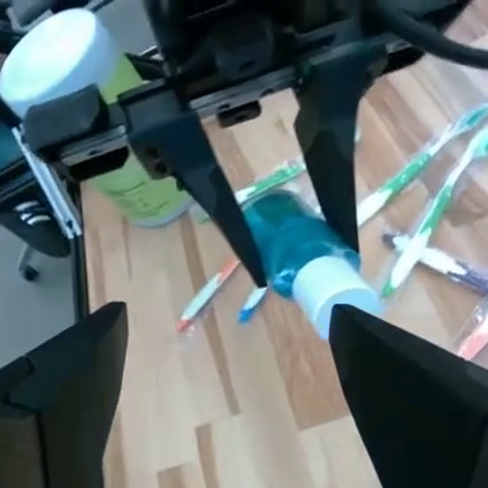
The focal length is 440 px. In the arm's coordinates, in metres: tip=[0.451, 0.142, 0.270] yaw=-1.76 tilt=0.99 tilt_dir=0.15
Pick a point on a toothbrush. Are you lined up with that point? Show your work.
Toothbrush: at (487, 137)
Going straight down, the gripper lands at: (372, 448)
Offset right in the image ≈ 0.147 m
Offset up in the image ≈ 0.238 m
Image right, in the arm's axes = (cos(yaw), sin(yaw)) = (cos(-1.76), sin(-1.76)) = (-0.188, -0.982)
Image up, in the arm's axes = (-sin(yaw), cos(yaw)) = (0.982, -0.188)
Move = offset right · image right + offset up · image up = 0.147 · (-0.188, -0.982) + 0.238 · (0.982, -0.188) = (0.206, -0.189) m
Goal = tip + move = (0.451, 0.142) + (0.206, -0.189) = (0.657, -0.047) m
Length of the move = √(0.206² + (-0.189)²) = 0.280 m
Lined up (within 0.02 m)? 0.280 ≥ 0.02, so no
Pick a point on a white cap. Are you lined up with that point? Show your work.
White cap: at (330, 285)
Going straight down, the gripper lands at: (372, 448)
Offset right in the image ≈ 0.020 m (measured in the arm's xy plane; from this camera angle, the point appears left of the landing spot)
Offset up in the image ≈ 0.021 m
Image right, in the arm's axes = (cos(yaw), sin(yaw)) = (cos(-1.76), sin(-1.76)) = (-0.188, -0.982)
Image up, in the arm's axes = (-sin(yaw), cos(yaw)) = (0.982, -0.188)
Move = offset right · image right + offset up · image up = 0.020 · (-0.188, -0.982) + 0.021 · (0.982, -0.188) = (0.017, -0.024) m
Goal = tip + move = (0.451, 0.142) + (0.017, -0.024) = (0.468, 0.118) m
Length of the move = √(0.017² + (-0.024)²) = 0.029 m
Lined up (within 0.02 m)? 0.029 ≥ 0.02, so no
